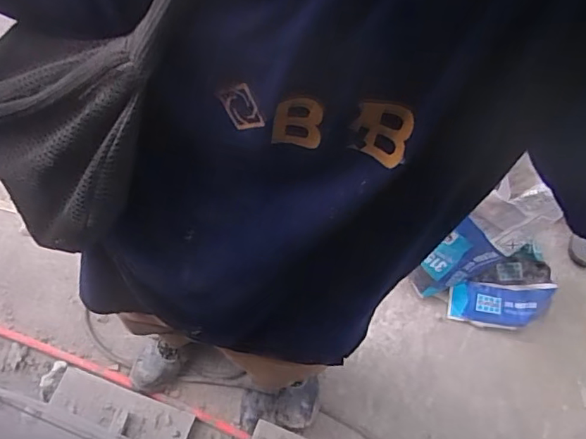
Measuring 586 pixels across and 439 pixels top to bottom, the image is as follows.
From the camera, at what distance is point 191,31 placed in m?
0.22

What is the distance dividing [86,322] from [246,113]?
1.25 m

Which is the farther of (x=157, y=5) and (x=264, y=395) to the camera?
(x=264, y=395)

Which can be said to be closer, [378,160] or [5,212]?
[378,160]

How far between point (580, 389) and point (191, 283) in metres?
1.32

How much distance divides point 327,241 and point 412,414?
114.2 centimetres

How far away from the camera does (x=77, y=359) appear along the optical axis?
1.29 meters

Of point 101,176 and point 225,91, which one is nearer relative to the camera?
point 225,91

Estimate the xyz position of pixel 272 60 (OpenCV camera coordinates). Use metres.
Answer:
(-0.009, -0.065, 0.214)

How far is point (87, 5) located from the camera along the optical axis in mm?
236

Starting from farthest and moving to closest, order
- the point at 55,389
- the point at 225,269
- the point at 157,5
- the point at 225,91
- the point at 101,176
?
1. the point at 55,389
2. the point at 225,269
3. the point at 101,176
4. the point at 225,91
5. the point at 157,5

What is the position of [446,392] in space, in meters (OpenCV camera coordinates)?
(0.393, 0.444, 1.359)

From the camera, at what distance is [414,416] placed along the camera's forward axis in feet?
4.31

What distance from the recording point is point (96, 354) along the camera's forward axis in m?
1.29

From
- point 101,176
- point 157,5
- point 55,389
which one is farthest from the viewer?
point 55,389

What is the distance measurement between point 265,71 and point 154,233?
189mm

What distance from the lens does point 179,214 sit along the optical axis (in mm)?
350

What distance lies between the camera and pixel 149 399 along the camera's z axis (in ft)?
4.03

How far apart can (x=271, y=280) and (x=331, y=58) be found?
0.20 metres

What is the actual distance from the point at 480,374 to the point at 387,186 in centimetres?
128.4

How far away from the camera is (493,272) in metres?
1.46

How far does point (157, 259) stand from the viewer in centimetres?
39.4

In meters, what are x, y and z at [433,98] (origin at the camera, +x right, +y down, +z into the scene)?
(0.056, -0.049, 0.212)
